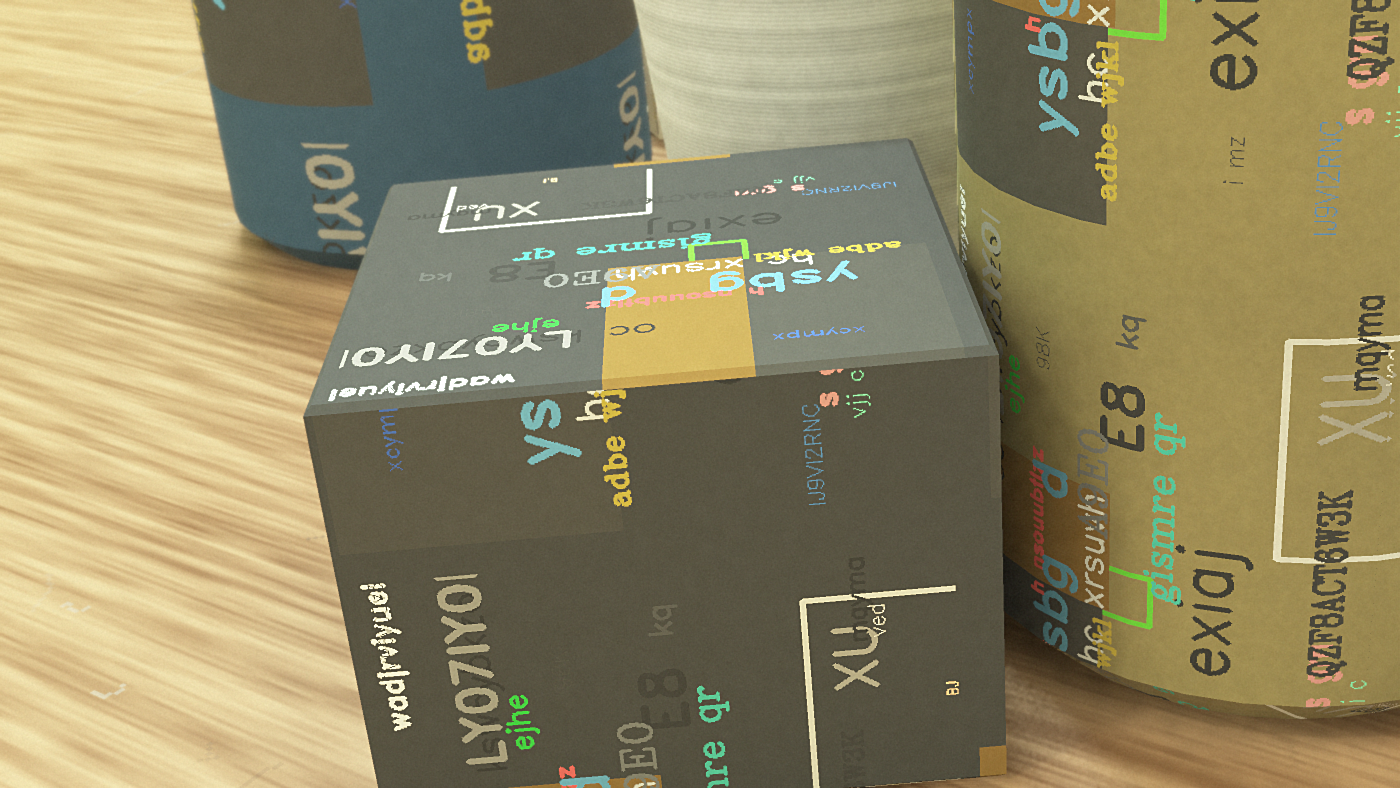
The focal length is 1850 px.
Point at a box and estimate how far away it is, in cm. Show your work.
Position in the image: (669, 479)
Opposite edges: (322, 510), (1000, 452)
Apparent size = √((1000 − 322)² + (510 − 452)²) = 680 px
Physical size ≈ 6.8 cm
Depth = focal length × physical size ÷ apparent size = 1850 × 6.8 ÷ 680 = 18.5 cm
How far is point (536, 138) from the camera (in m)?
0.346
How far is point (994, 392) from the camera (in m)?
0.182
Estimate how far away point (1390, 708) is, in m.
0.206
